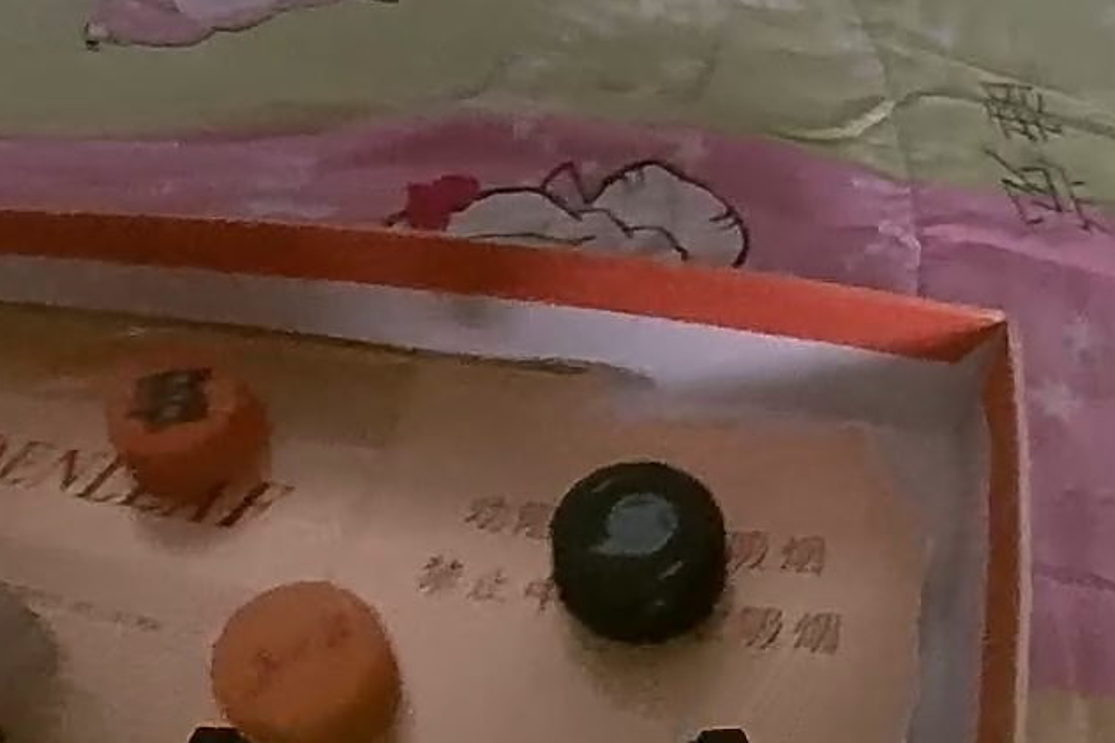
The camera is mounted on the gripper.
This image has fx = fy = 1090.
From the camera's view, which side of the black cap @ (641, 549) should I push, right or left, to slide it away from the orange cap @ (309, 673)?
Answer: Left
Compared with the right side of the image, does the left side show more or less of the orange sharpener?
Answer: More
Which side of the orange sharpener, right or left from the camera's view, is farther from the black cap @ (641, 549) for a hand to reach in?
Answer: Left
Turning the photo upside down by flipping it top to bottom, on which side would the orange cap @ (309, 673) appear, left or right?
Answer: Left
